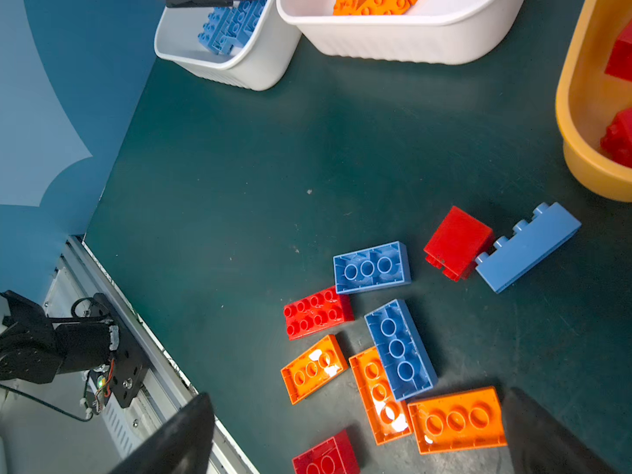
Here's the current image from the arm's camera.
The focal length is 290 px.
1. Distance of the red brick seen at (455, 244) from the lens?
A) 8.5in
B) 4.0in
A
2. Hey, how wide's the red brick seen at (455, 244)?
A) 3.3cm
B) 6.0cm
A
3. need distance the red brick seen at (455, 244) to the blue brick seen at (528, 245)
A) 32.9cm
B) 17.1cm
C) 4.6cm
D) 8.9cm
C
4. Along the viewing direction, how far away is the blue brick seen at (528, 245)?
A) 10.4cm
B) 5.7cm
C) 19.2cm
C
